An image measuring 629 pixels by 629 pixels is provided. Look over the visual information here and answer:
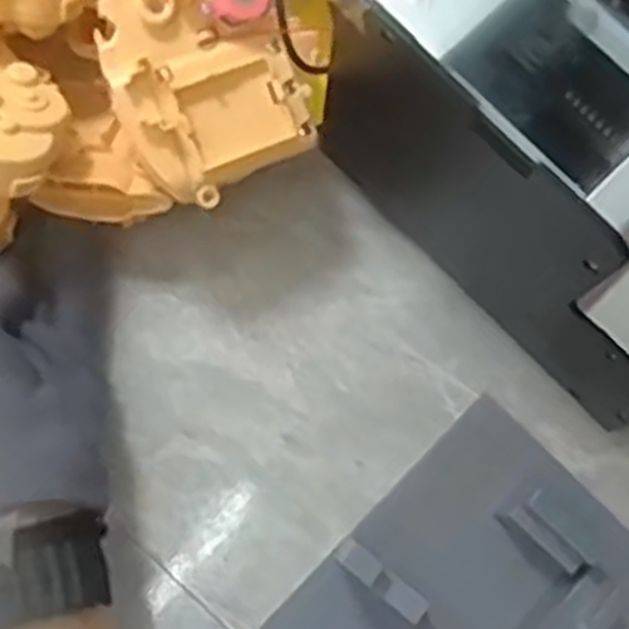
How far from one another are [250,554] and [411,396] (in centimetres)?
9.7

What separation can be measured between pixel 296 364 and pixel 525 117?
143 millimetres

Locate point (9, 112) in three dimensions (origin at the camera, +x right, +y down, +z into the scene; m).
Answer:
(-0.112, -0.074, 0.337)

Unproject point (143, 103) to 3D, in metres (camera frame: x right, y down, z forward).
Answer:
(-0.063, -0.078, 0.341)

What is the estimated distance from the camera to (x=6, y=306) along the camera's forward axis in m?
0.363

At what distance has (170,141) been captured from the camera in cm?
34.2

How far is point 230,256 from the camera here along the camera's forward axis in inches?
16.39

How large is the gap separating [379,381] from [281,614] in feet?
0.351

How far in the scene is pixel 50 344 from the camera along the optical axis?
37.1 centimetres

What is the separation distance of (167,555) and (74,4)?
0.225 meters

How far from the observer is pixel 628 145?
1.162 feet

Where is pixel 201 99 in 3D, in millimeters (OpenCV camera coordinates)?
(-43, -81, 346)

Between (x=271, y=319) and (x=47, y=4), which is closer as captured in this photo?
(x=47, y=4)

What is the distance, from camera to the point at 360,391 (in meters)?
0.409

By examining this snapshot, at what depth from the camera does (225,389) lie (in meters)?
0.405

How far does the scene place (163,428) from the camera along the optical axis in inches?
15.73

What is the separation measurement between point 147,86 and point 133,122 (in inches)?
0.58

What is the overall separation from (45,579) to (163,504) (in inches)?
3.55

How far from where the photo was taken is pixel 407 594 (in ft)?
1.154
